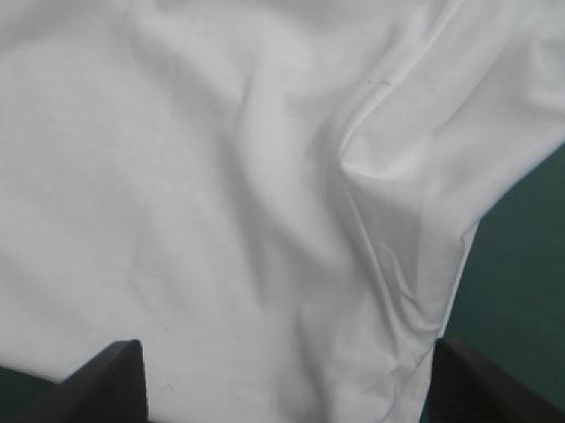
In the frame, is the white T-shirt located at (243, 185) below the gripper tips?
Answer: No
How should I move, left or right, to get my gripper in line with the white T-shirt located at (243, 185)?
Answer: Left
